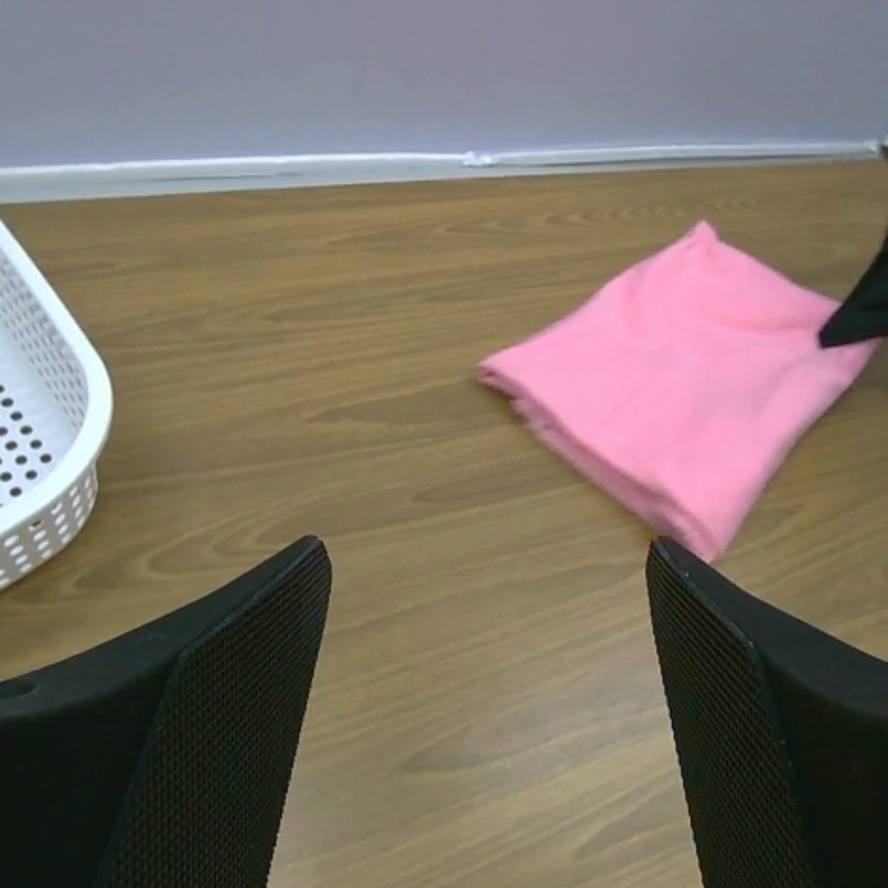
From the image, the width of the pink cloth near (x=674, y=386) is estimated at 0.186 m.
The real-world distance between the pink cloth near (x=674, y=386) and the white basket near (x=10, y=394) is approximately 0.430 m.
